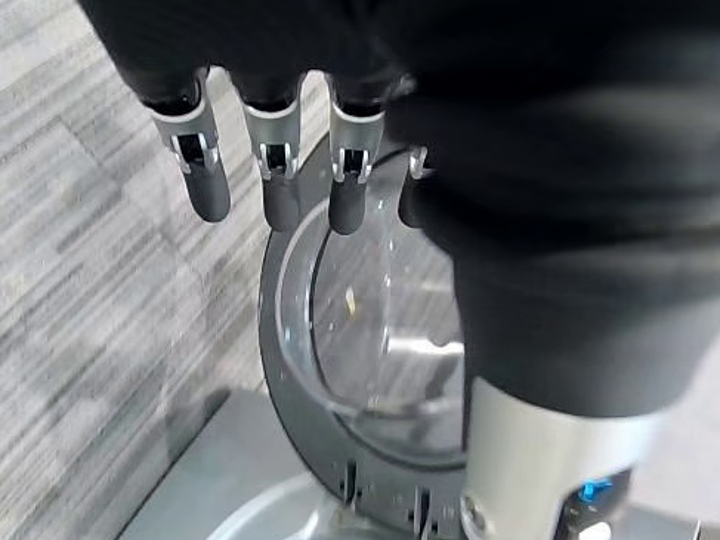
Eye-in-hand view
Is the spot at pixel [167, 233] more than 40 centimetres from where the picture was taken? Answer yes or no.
Yes
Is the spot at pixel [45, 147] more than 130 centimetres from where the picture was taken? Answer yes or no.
No
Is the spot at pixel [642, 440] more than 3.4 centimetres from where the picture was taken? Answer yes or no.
Yes
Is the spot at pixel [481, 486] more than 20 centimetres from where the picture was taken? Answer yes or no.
No
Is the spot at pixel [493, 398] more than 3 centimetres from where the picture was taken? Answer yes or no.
Yes
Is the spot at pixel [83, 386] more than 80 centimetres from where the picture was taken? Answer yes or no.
No
